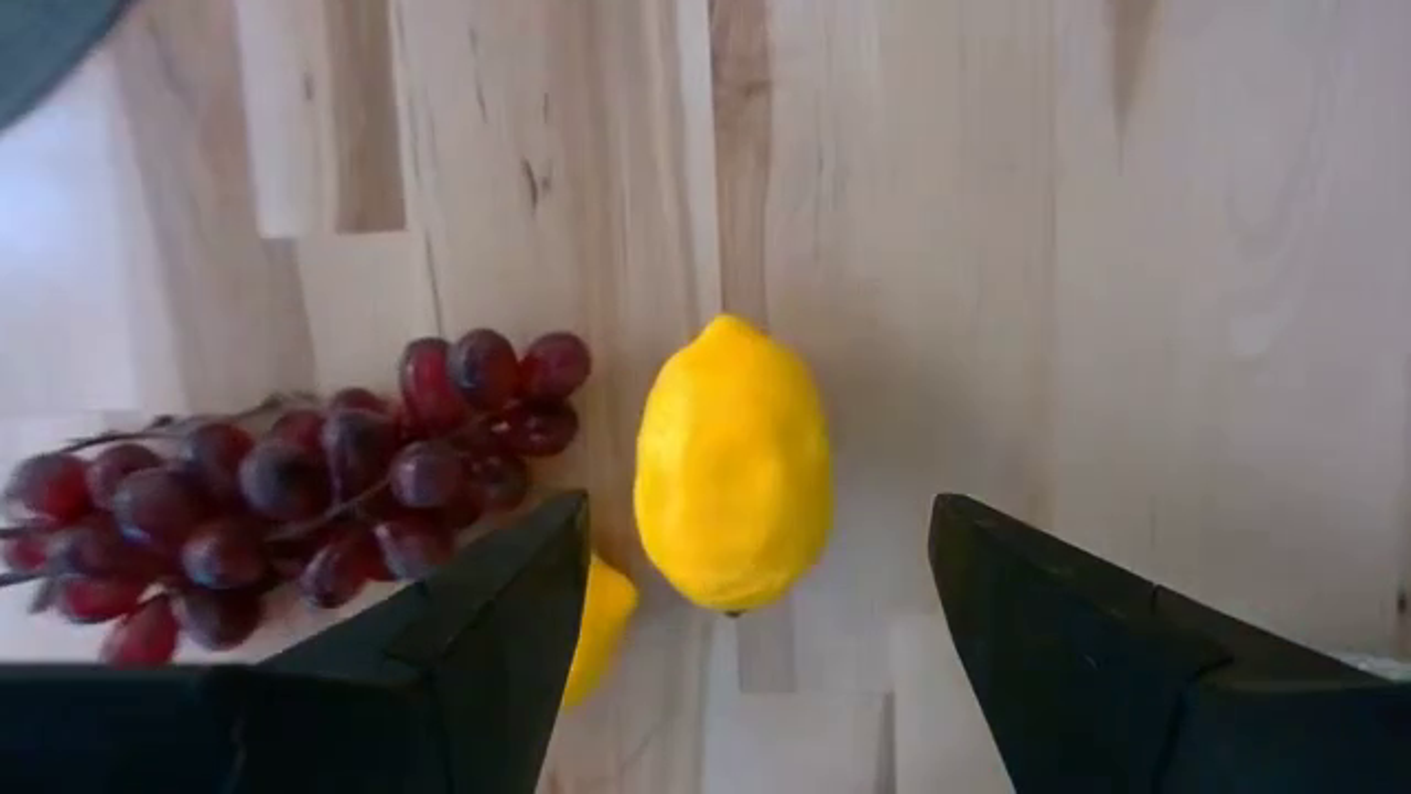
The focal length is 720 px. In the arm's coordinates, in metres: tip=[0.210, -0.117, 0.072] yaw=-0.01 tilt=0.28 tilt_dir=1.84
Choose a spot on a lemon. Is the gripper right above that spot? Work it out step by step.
Lemon: at (733, 490)
Where the gripper would land: (774, 479)
Error right in the picture ≈ -0.009 m
Error up in the picture ≈ -0.003 m
Picture right, in the arm's axes = (cos(yaw), sin(yaw)) = (cos(-0.01), sin(-0.01)) = (1.000, -0.010)
Picture up, in the arm's axes = (-sin(yaw), cos(yaw)) = (0.010, 1.000)
Move = error right * picture right + error up * picture up = -0.009 * (1.000, -0.010) + (-0.003) * (0.010, 1.000) = (-0.009, -0.003) m
Target = tip + move = (0.210, -0.117) + (-0.009, -0.003) = (0.201, -0.120) m
Length of the move = sqrt((-0.009)^2 + (-0.003)^2) = 0.009 m
Lined up (within 0.02 m)? 0.009 < 0.02, so yes
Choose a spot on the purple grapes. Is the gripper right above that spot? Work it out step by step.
Purple grapes: at (263, 497)
Where the gripper would land: (774, 479)
Error right in the picture ≈ -0.120 m
Error up in the picture ≈ -0.008 m
Picture right, in the arm's axes = (cos(yaw), sin(yaw)) = (cos(-0.01), sin(-0.01)) = (1.000, -0.010)
Picture up, in the arm's axes = (-sin(yaw), cos(yaw)) = (0.010, 1.000)
Move = error right * picture right + error up * picture up = -0.120 * (1.000, -0.010) + (-0.008) * (0.010, 1.000) = (-0.120, -0.007) m
Target = tip + move = (0.210, -0.117) + (-0.120, -0.007) = (0.090, -0.124) m
Length of the move = sqrt((-0.120)^2 + (-0.007)^2) = 0.120 m
Lined up (within 0.02 m)? 0.120 >= 0.02, so no
